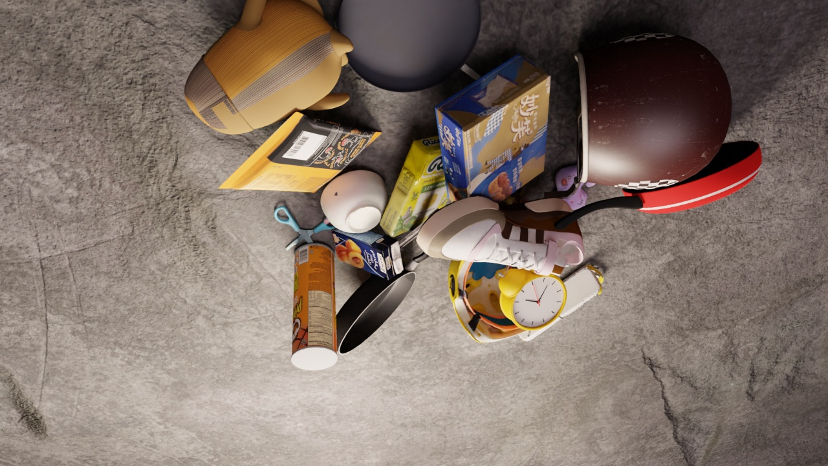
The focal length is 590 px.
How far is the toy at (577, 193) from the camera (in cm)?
105.5
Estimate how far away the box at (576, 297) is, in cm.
126.1
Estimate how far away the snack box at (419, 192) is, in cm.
96.0
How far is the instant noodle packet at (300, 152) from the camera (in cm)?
87.2
